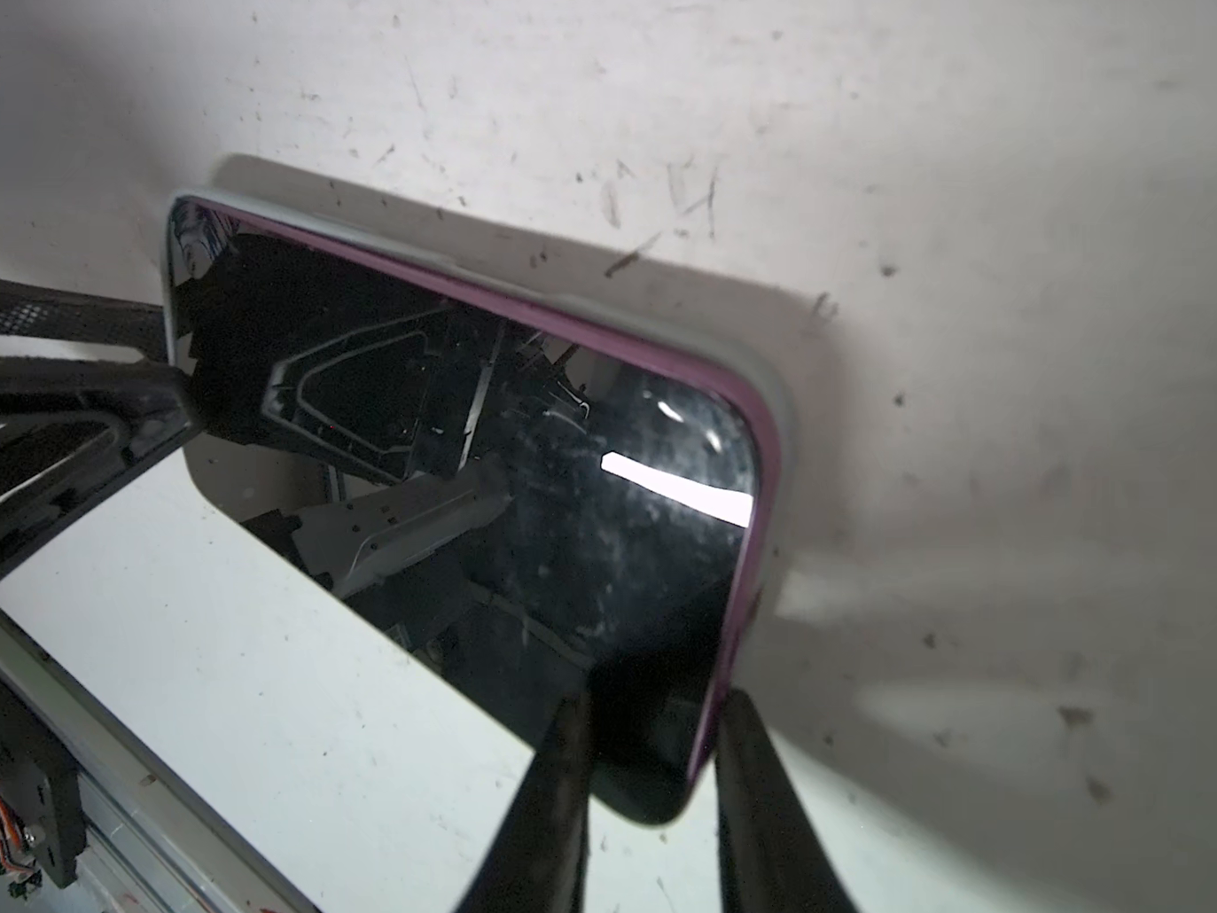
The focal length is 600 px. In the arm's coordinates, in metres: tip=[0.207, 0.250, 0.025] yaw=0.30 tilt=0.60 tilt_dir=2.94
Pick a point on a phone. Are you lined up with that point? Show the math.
Phone: pixel (506, 459)
Going straight down, the gripper lands at: (647, 719)
Error right in the picture ~ -0.026 m
Error up in the picture ~ 0.036 m
Picture right, in the arm's axes = (cos(yaw), sin(yaw)) = (cos(0.30), sin(0.30)) = (0.955, 0.296)
Picture up, in the arm's axes = (-sin(yaw), cos(yaw)) = (-0.296, 0.955)
Move = error right * picture right + error up * picture up = -0.026 * (0.955, 0.296) + 0.036 * (-0.296, 0.955) = (-0.035, 0.027) m
Goal = tip + move = (0.207, 0.250) + (-0.035, 0.027) = (0.172, 0.277) m
Length of the move = sqrt((-0.035)**2 + 0.027**2) = 0.044 m
Lined up (within 0.02 m)? 0.044 >= 0.02, so no
